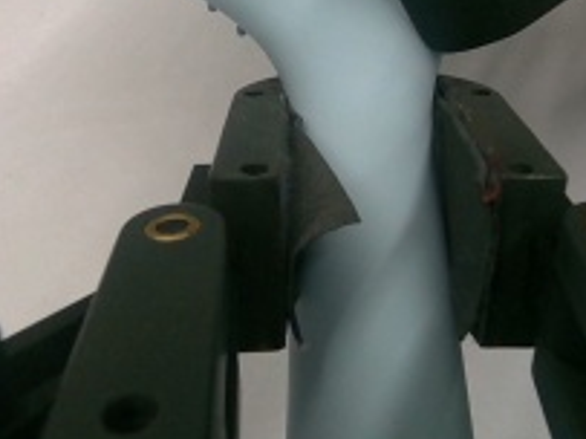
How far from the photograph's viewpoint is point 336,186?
0.288ft

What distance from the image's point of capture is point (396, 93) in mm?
84

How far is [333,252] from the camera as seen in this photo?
9.2cm

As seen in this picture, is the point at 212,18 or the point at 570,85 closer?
the point at 570,85

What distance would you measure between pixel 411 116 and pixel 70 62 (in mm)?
159

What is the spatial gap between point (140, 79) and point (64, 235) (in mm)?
56

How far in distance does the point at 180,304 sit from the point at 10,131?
0.164 metres

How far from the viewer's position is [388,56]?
84 millimetres

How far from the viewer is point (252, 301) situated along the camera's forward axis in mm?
82

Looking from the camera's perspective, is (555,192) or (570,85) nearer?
(555,192)

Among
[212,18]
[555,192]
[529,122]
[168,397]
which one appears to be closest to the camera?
[168,397]

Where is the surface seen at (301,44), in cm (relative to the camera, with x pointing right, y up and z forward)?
(0.1, 2.4, 8.5)

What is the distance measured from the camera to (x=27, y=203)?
19.4 cm

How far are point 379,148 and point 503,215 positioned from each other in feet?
0.064

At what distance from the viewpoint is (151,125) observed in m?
0.199

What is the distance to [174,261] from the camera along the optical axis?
7.1cm

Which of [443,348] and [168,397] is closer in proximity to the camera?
[168,397]

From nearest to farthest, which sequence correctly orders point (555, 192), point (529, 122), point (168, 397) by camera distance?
point (168, 397) < point (555, 192) < point (529, 122)

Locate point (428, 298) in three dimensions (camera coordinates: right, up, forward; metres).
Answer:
(0.020, -0.011, 0.090)

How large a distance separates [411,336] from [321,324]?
0.013 m

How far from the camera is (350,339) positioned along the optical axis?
0.090 metres

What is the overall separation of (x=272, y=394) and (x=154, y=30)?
0.126 meters

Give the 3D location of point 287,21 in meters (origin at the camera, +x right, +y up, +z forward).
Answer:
(-0.001, 0.027, 0.085)
